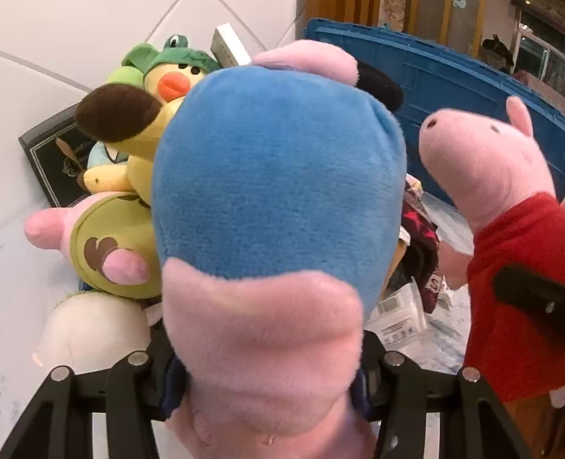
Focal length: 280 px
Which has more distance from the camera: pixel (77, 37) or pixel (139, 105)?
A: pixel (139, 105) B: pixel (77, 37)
B

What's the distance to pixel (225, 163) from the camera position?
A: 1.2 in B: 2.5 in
B

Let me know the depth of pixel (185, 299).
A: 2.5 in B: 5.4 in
A

